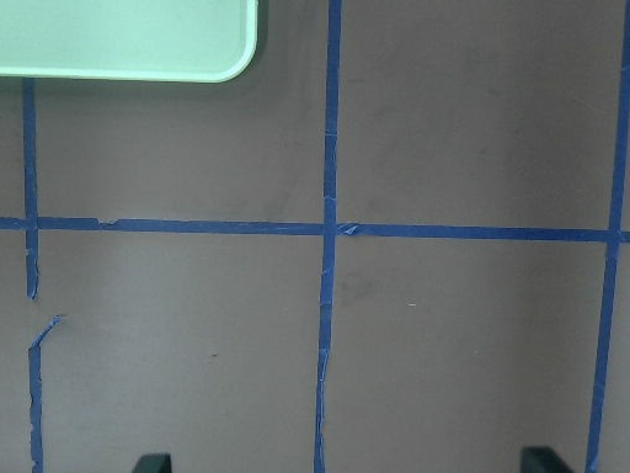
Tell me how far into the scene the spot at pixel (113, 44) sits, measured from the camera. (in centimeters) Number only.
44.7
How far back from the lens is the spot at pixel (438, 313) in centimeters? Number only.
48.1
How far does the camera sit from the spot at pixel (431, 57) in centimeters? Number only.
46.2
In the actual world, the spot at pixel (433, 174) is how far from the spot at pixel (431, 57) in centimeters? Number only.
9.2
Has the spot at pixel (266, 376) got more than 90 centimetres of space between it and the camera? (Y/N)
N
Depth reading at the spot at pixel (279, 293) in centimeters? Number only.
47.3
What's the camera's distance to the spot at pixel (249, 383) in centimeters? Number only.
47.9
What's the distance from my viewpoint to the spot at pixel (433, 174) in centimeters? Number only.
47.0
